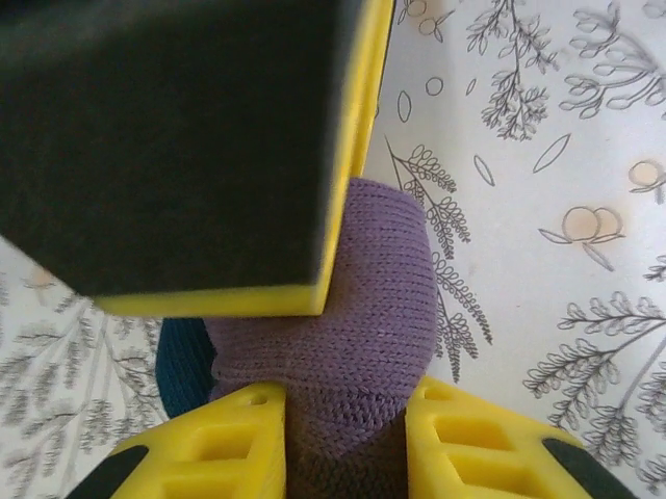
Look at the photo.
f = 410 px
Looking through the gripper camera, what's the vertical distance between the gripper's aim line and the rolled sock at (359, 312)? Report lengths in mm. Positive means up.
25

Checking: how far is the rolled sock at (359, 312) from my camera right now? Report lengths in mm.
81

